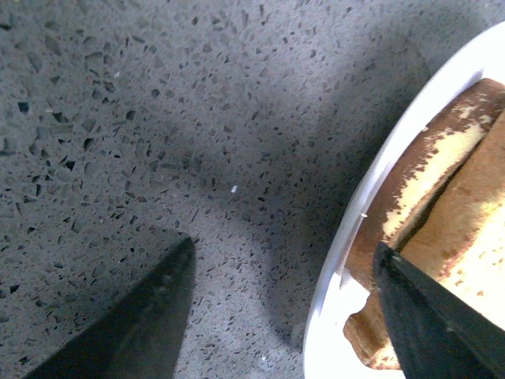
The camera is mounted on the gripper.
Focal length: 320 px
What's the left-right and up-down distance between where the gripper is pointing and the plate seen at (332, 355), in centimetres? 2.4 cm to the right and 5.9 cm down should do it.
